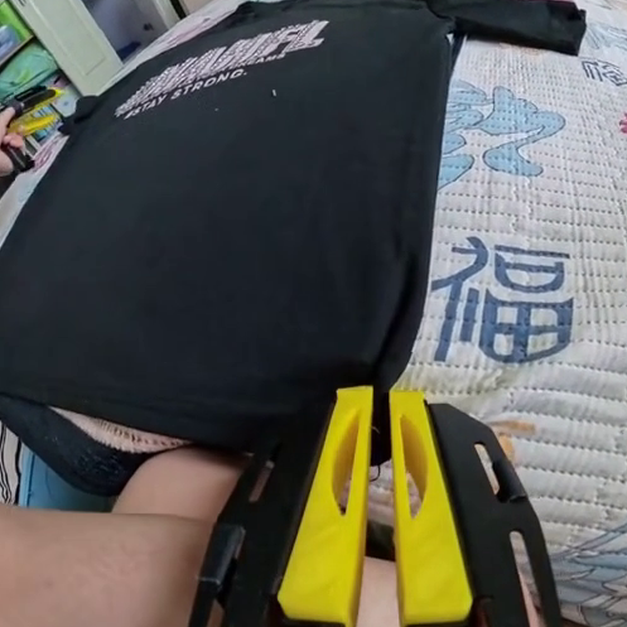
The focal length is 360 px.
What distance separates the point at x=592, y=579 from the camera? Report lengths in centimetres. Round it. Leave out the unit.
15
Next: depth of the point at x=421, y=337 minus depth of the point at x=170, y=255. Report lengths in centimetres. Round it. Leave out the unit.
-9
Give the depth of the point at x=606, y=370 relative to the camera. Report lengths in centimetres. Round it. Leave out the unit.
18
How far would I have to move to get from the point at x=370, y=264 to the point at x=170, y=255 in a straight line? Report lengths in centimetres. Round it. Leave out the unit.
19
